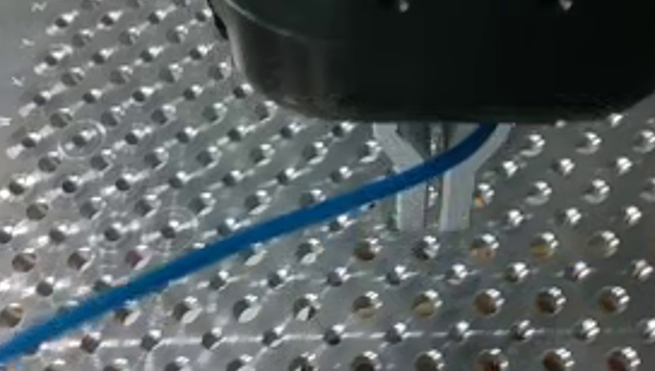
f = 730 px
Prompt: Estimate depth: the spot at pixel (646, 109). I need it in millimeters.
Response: 263mm

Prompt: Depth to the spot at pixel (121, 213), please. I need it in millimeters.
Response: 269mm

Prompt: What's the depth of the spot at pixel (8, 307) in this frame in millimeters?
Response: 256mm

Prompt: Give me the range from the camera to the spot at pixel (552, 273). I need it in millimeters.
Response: 238mm

